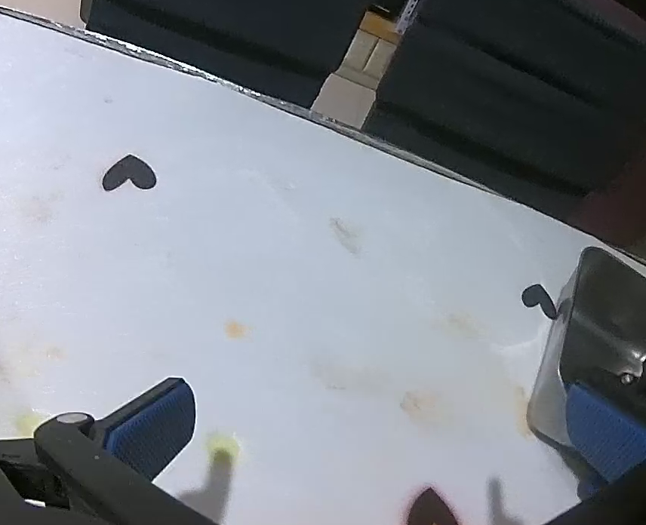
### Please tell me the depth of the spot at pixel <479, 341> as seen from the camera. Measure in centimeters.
The depth is 30.5 cm.

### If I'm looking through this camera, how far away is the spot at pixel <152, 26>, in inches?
About 27.8 in from the camera.

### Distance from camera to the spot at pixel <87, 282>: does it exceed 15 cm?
Yes.

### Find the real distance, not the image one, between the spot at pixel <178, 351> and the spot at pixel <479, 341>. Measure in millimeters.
Estimated: 165 mm.

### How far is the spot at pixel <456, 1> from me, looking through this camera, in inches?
That's 24.4 in.

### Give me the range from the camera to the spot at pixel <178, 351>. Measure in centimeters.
23.8 cm.

